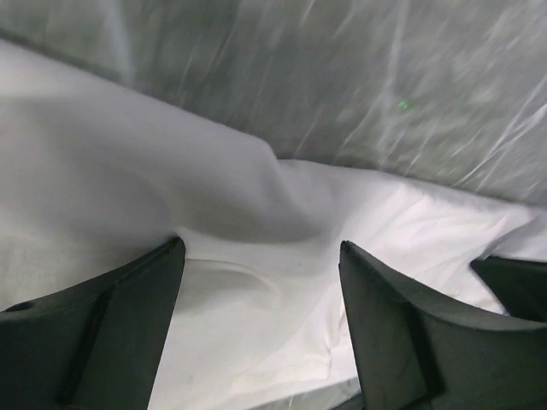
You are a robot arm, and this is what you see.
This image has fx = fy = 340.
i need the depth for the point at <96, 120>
Roughly 10.4 centimeters.
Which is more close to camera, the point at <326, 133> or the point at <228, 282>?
The point at <326, 133>.
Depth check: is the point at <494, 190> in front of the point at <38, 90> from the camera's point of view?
No.
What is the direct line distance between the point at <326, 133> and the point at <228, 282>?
Roughly 9.3 centimeters.
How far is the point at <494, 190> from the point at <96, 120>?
Roughly 29.5 centimeters.
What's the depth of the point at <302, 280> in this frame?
Roughly 20.6 centimeters.
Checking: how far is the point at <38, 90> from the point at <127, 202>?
Roughly 4.8 centimeters.
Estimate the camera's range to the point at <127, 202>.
Roughly 12.8 centimeters.
